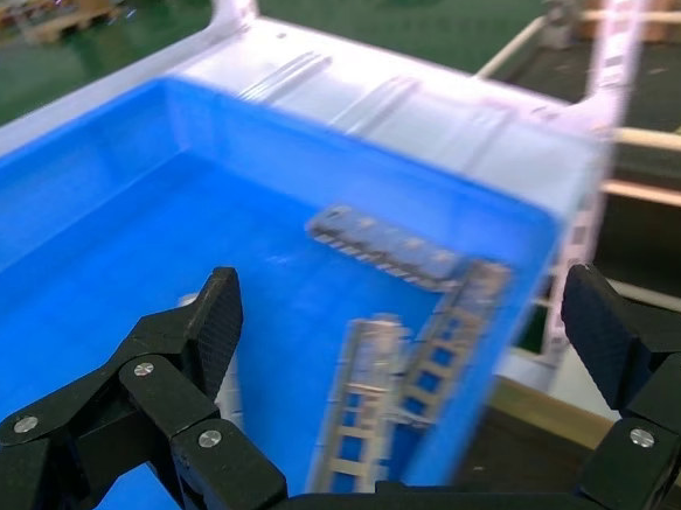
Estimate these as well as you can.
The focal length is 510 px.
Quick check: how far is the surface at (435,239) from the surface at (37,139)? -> The vector from the surface at (435,239) to the surface at (37,139) has a length of 0.310m.
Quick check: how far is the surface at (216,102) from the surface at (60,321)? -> The vector from the surface at (216,102) to the surface at (60,321) has a length of 0.214m.
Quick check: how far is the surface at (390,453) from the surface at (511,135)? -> The vector from the surface at (390,453) to the surface at (511,135) has a length of 0.361m.
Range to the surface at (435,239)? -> The distance between the lens and the surface at (435,239) is 0.381m.
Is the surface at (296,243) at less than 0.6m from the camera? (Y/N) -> Y
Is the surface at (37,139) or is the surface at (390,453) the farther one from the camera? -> Of the pair the surface at (37,139) and the surface at (390,453), the one farther out is the surface at (37,139).
